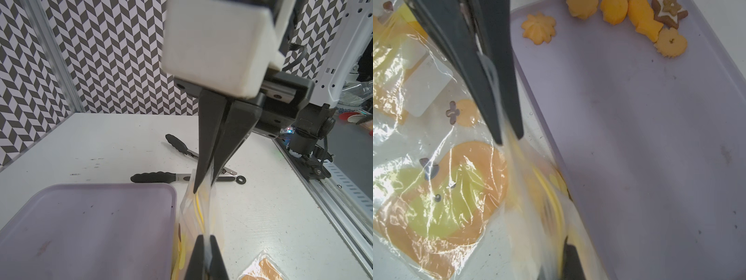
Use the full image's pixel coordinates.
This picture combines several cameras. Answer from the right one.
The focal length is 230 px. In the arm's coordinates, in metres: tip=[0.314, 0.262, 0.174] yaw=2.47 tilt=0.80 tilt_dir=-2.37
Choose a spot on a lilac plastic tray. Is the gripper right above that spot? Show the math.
Lilac plastic tray: at (681, 165)
Where the gripper would land: (536, 258)
Offset right in the image ≈ 0.201 m
Offset up in the image ≈ 0.067 m
Image right, in the arm's axes = (cos(yaw), sin(yaw)) = (cos(2.47), sin(2.47)) = (-0.783, 0.622)
Image up, in the arm's axes = (-sin(yaw), cos(yaw)) = (-0.622, -0.783)
Move = offset right * image right + offset up * image up = 0.201 * (-0.783, 0.622) + 0.067 * (-0.622, -0.783) = (-0.199, 0.073) m
New position = tip + move = (0.314, 0.262) + (-0.199, 0.073) = (0.115, 0.335) m
Length of the move = sqrt((-0.199)^2 + 0.073^2) = 0.212 m
Lined up (within 0.02 m)? 0.212 >= 0.02, so no
